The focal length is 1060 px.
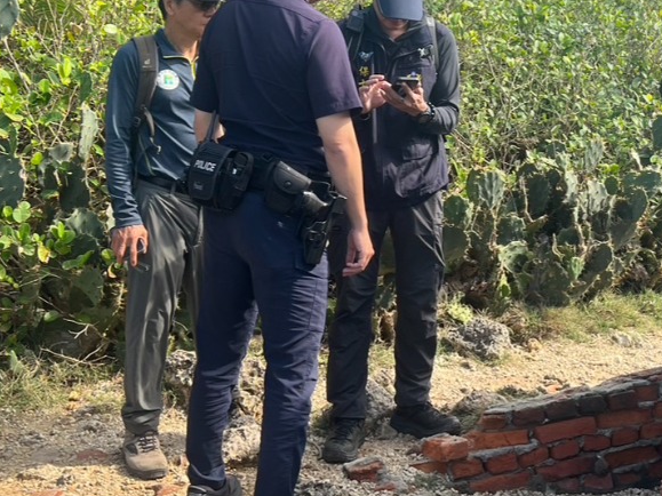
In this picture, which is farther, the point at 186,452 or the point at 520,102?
the point at 520,102

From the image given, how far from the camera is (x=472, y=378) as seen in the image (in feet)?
16.8

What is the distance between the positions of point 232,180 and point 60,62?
2.94 m

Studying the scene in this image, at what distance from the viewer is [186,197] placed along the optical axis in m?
3.82

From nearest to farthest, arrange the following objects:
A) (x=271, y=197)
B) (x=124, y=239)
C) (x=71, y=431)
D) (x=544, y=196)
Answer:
1. (x=271, y=197)
2. (x=124, y=239)
3. (x=71, y=431)
4. (x=544, y=196)

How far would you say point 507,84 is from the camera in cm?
750

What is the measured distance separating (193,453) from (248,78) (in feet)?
3.86

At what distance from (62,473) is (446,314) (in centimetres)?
252

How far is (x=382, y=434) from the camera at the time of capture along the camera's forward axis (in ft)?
13.9

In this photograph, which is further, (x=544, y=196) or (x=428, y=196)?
(x=544, y=196)

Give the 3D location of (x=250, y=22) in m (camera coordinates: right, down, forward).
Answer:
(-0.23, -0.65, 3.07)

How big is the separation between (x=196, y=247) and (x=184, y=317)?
43.0 inches

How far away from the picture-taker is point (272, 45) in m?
3.03

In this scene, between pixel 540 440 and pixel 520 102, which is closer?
pixel 540 440

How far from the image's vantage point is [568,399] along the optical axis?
13.1 ft

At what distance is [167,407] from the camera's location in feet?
14.7

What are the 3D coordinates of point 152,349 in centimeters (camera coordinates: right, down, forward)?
(-62, 35, 381)

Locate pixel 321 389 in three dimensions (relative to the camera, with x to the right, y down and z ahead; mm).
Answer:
(-37, 633, 4788)

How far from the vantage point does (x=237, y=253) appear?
3.11 m

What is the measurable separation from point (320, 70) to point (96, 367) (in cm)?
238

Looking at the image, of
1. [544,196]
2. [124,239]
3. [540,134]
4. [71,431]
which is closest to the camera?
[124,239]

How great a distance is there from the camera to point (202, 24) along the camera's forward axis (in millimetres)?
3760

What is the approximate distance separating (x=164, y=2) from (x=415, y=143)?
1.01 metres
